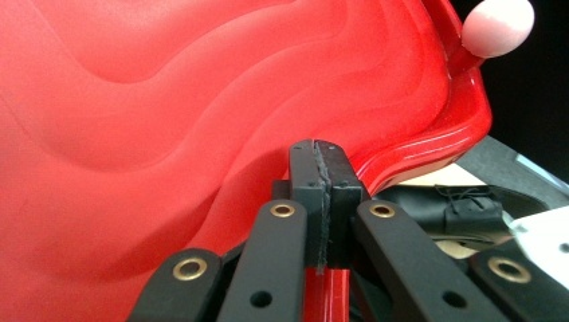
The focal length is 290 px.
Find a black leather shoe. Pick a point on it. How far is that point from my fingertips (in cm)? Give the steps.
Where the fingertips would meet: at (311, 177), depth ~ 11.2 cm
Black leather shoe: at (456, 211), depth ~ 40.4 cm
Forward = object depth - fingertip depth = 40.4 - 11.2 = 29.2 cm
Right of the fingertips ~ 23.3 cm
Down from the fingertips ~ 6.5 cm
Straight-line distance = sqrt(forward**2 + right**2 + down**2) = sqrt(29.2**2 + 23.3**2 + 6.5**2) = 37.9 cm
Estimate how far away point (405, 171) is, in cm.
12.6
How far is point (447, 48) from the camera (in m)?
0.177
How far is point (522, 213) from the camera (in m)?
0.412
